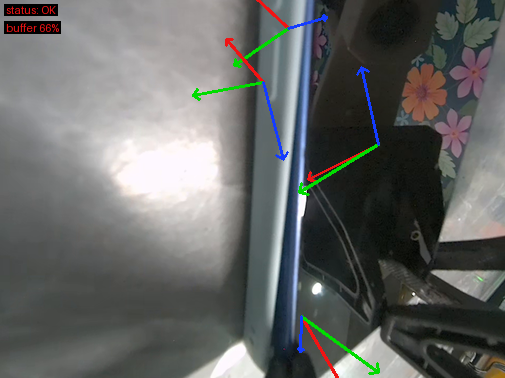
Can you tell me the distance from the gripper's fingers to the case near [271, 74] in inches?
2.9 in.

